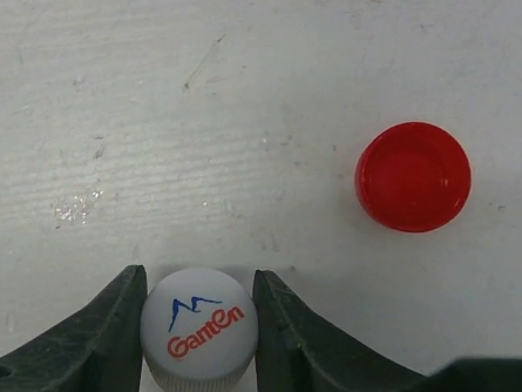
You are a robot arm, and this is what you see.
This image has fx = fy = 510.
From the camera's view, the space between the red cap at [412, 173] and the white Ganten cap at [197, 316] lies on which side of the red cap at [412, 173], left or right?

Left.

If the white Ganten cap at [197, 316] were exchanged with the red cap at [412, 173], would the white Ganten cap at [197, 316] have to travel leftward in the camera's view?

No.

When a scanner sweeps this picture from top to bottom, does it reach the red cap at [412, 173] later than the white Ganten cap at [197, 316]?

No.

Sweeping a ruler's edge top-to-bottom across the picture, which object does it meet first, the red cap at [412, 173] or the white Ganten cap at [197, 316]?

The red cap.

